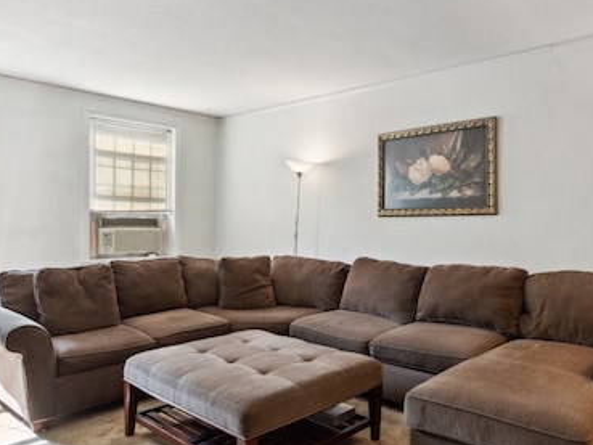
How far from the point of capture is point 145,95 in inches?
190

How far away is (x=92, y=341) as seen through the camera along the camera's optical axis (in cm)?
306

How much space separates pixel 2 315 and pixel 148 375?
1078 mm

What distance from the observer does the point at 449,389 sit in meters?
1.84

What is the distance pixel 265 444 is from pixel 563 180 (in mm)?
2439

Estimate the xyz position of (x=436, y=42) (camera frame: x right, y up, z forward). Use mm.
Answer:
(961, 1229, 3015)

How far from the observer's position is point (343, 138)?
435cm

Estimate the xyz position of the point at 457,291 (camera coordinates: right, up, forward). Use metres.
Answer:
(1.10, -0.47, 3.01)

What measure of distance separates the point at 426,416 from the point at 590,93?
2322 millimetres

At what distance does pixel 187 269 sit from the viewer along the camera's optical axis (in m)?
4.08

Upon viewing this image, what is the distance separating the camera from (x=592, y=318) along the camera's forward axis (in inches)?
93.6

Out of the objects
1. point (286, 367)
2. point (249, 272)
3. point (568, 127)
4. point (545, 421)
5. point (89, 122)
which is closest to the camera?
point (545, 421)

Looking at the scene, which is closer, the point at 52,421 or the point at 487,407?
the point at 487,407

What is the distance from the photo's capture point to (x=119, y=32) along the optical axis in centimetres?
322

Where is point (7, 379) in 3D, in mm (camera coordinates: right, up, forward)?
(-1621, -901, 2950)

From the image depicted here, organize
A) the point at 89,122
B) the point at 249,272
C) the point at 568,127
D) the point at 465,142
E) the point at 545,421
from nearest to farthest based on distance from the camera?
1. the point at 545,421
2. the point at 568,127
3. the point at 465,142
4. the point at 249,272
5. the point at 89,122

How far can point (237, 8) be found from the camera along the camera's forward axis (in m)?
2.74

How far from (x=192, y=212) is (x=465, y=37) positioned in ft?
12.2

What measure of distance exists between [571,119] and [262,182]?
10.6 feet

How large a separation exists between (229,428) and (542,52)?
9.81 feet

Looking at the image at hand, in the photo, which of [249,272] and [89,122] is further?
[89,122]

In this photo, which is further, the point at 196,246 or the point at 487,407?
the point at 196,246

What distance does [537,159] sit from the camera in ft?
9.85
